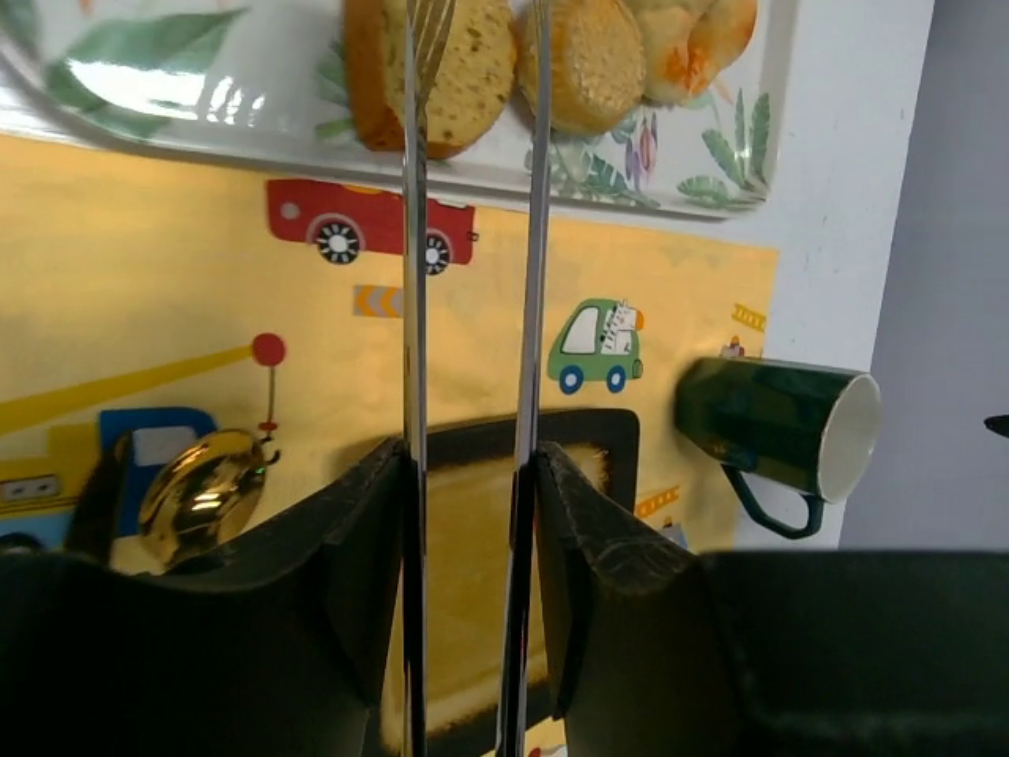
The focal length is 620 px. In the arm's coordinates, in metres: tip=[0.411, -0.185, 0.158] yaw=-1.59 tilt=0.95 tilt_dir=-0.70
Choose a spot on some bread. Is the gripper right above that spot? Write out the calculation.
Bread: at (475, 79)
Where the gripper would land: (259, 373)
Gap right in the image ≈ 0.086 m
Gap up in the image ≈ 0.119 m
Image right, in the arm's axes = (cos(yaw), sin(yaw)) = (cos(-1.59), sin(-1.59)) = (-0.019, -1.000)
Image up, in the arm's axes = (-sin(yaw), cos(yaw)) = (1.000, -0.019)
Move = gap right × image right + gap up × image up = 0.086 × (-0.019, -1.000) + 0.119 × (1.000, -0.019) = (0.117, -0.088) m
New position = tip + move = (0.411, -0.185) + (0.117, -0.088) = (0.528, -0.273) m
Length of the move = √(0.117² + (-0.088)²) = 0.146 m
Lined up (within 0.02 m)? 0.146 ≥ 0.02, so no
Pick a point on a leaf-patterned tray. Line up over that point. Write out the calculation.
Leaf-patterned tray: at (218, 78)
Where the gripper would land: (259, 373)
Gap right in the image ≈ -0.009 m
Gap up in the image ≈ 0.110 m
Image right, in the arm's axes = (cos(yaw), sin(yaw)) = (cos(-1.59), sin(-1.59)) = (-0.019, -1.000)
Image up, in the arm's axes = (-sin(yaw), cos(yaw)) = (1.000, -0.019)
Move = gap right × image right + gap up × image up = -0.009 × (-0.019, -1.000) + 0.110 × (1.000, -0.019) = (0.110, 0.007) m
New position = tip + move = (0.411, -0.185) + (0.110, 0.007) = (0.521, -0.178) m
Length of the move = √(0.110² + 0.007²) = 0.110 m
Lined up already (within 0.02 m)? 0.110 ≥ 0.02, so no
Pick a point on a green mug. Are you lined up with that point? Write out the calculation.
Green mug: at (796, 425)
Where the gripper would land: (259, 373)
Gap right in the image ≈ 0.281 m
Gap up in the image ≈ -0.052 m
Image right, in the arm's axes = (cos(yaw), sin(yaw)) = (cos(-1.59), sin(-1.59)) = (-0.019, -1.000)
Image up, in the arm's axes = (-sin(yaw), cos(yaw)) = (1.000, -0.019)
Move = gap right × image right + gap up × image up = 0.281 × (-0.019, -1.000) + (-0.052) × (1.000, -0.019) = (-0.057, -0.280) m
New position = tip + move = (0.411, -0.185) + (-0.057, -0.280) = (0.354, -0.465) m
Length of the move = √((-0.057)² + (-0.280)²) = 0.286 m
Lined up (within 0.02 m)? 0.286 ≥ 0.02, so no
